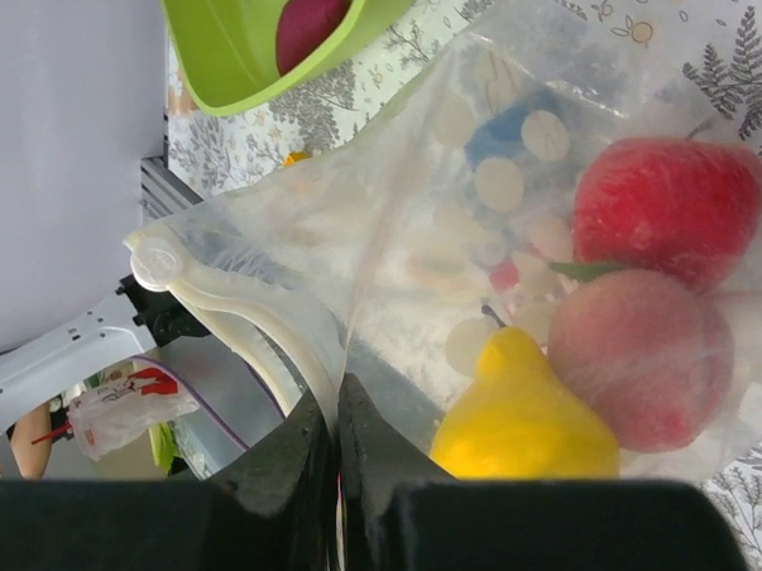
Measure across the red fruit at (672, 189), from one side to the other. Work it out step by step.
Physical size ~ 6.3 cm
Opposite edges: (652, 268), (686, 140)
Apparent size = sqrt((686 - 652)**2 + (268 - 140)**2) = 132 px
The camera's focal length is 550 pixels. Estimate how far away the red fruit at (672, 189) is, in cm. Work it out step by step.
Depth = focal length * physical size / apparent size = 550 * 6.3 / 132 = 26.2 cm
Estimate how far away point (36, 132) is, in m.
0.725
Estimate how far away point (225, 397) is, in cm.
86.0
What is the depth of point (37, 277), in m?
0.842
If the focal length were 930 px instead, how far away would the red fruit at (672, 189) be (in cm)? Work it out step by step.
Depth = focal length * physical size / apparent size = 930 * 6.3 / 132 = 44.4 cm
